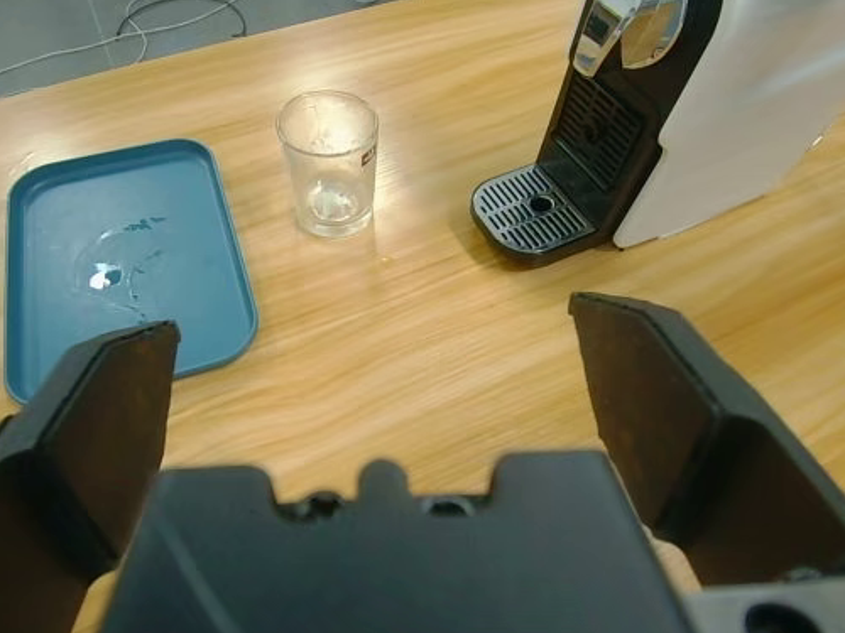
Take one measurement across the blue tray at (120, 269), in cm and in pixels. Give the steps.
True size ≈ 17.4 cm
Edge pixels: (5, 286), (239, 248)
Size in the image = sqrt((239 - 5)^2 + (286 - 248)^2) = 237 px
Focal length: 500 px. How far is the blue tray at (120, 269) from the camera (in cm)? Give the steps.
Depth = focal length * true size / size in the image = 500 * 17.4 / 237 = 36.7 cm
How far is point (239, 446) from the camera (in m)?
0.326
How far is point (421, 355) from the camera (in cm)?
36.0
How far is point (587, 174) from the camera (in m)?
0.372
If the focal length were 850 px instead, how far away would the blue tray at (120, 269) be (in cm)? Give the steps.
Depth = focal length * true size / size in the image = 850 * 17.4 / 237 = 62.4 cm
